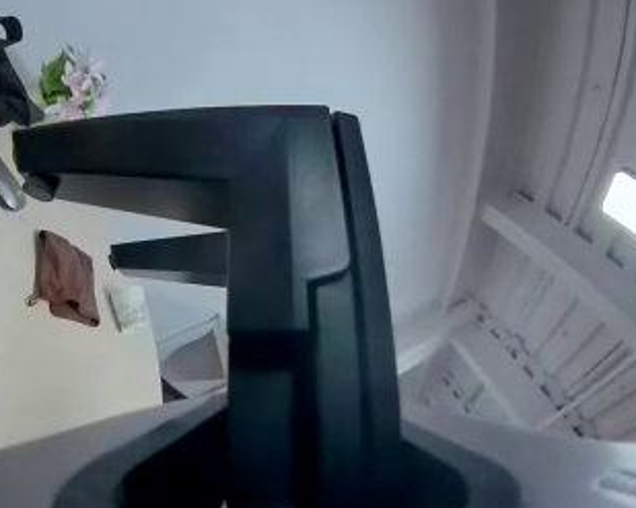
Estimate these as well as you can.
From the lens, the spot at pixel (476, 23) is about 4.2 ft away.
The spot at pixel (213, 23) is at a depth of 2.9 ft.
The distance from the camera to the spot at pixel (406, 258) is 7.4 ft.
